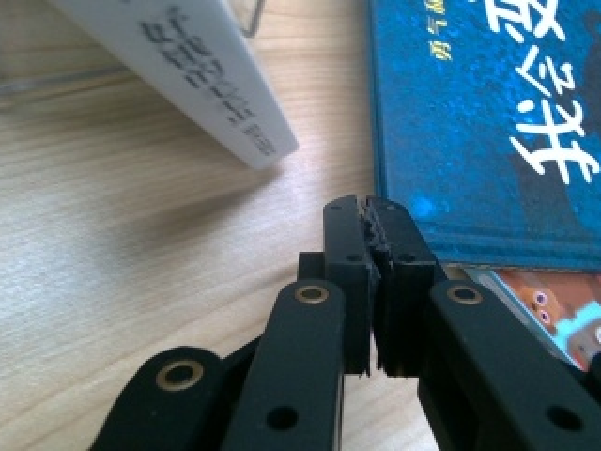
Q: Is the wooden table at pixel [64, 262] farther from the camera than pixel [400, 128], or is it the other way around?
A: Pixel [400, 128].
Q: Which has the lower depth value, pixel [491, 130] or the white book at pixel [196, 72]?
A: The white book at pixel [196, 72].
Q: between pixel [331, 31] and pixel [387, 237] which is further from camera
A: Pixel [331, 31].
